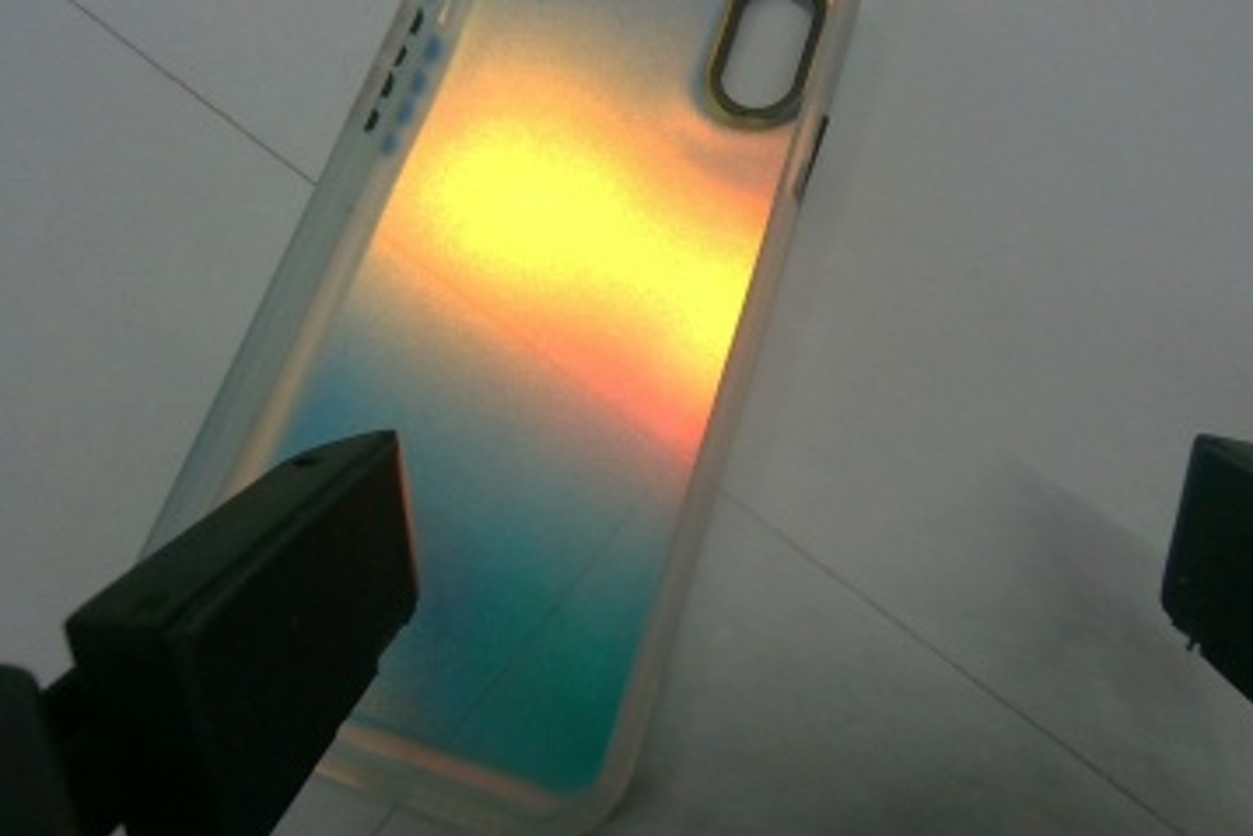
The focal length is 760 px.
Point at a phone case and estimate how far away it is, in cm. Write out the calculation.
Pixel: (512, 309)
Endpoints: (267, 297), (730, 435)
Span in pixels = √((730 - 267)² + (435 - 297)²) = 483 px
Real span ≈ 8.1 cm
Depth = focal length × real span / span in pixels = 760 × 8.1 / 483 = 12.7 cm
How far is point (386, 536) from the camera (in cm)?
8.1
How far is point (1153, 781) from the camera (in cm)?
10.3
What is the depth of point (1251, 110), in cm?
12.6
